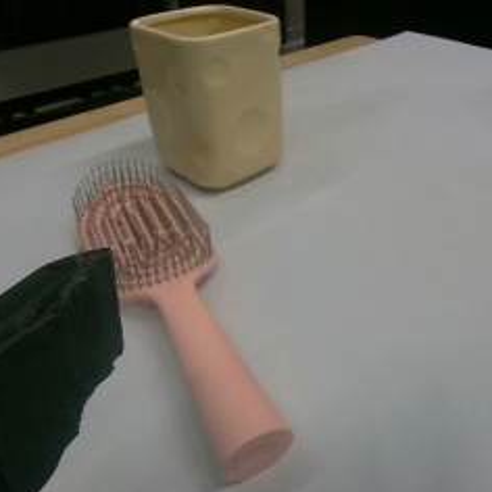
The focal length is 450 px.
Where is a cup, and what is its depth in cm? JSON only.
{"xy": [207, 46], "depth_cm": 27.3}
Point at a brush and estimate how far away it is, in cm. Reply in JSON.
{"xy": [138, 219], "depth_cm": 29.4}
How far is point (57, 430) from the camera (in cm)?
6.9
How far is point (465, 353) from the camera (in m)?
0.227
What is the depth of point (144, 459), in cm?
18.5
